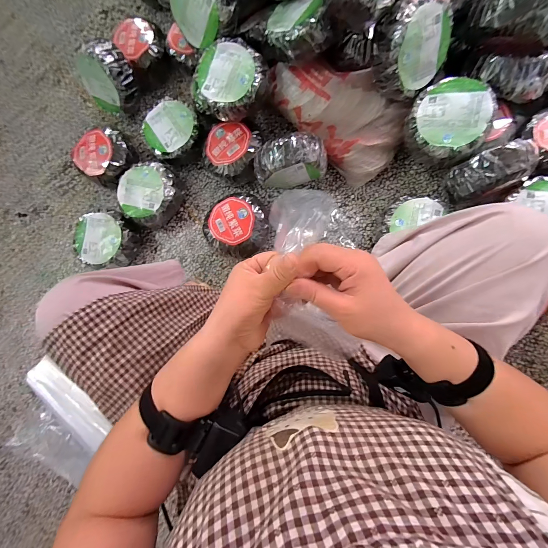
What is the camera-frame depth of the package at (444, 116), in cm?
66.7
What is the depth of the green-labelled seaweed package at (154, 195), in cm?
84.7
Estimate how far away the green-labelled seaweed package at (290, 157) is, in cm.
76.0
